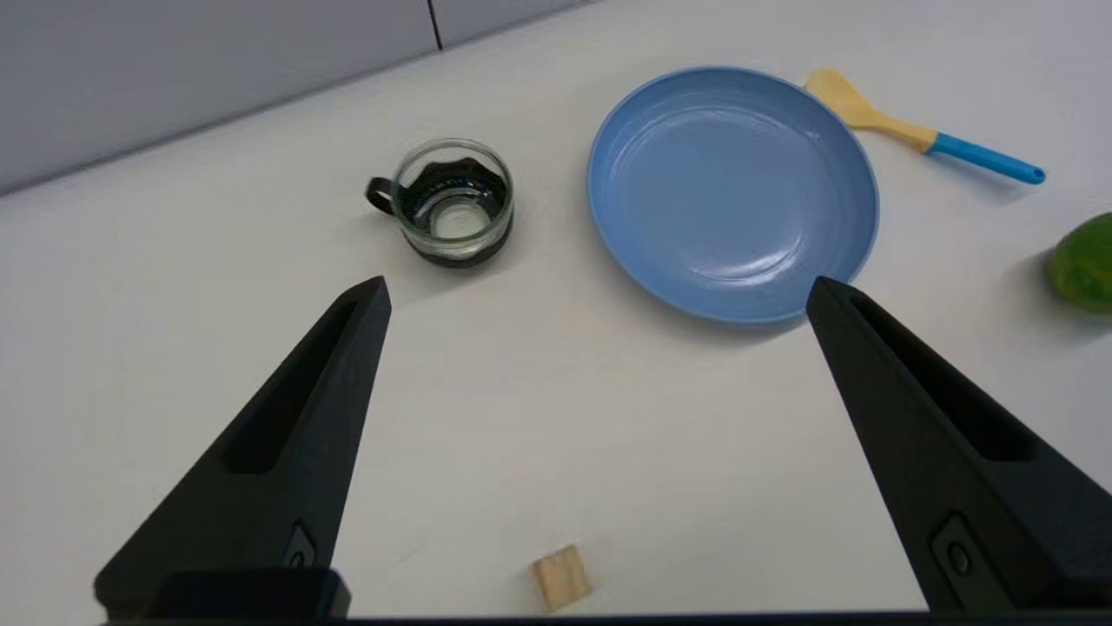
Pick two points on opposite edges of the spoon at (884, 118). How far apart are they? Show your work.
Physical size ≈ 17.0 cm
Endpoints: (806, 82), (1013, 179)
Size in pixels = sqrt((1013 - 806)^2 + (179 - 82)^2) = 229 px
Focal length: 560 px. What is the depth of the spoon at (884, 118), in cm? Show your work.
Distance = focal length * physical size / size in pixels = 560 * 17.0 / 229 = 41.6 cm
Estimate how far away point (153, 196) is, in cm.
40.3
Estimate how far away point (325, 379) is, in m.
0.087
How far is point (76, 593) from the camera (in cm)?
31.8
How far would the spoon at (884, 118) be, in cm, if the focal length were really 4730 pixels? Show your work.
Distance = focal length * physical size / size in pixels = 4730 * 17.0 / 229 = 351.1 cm
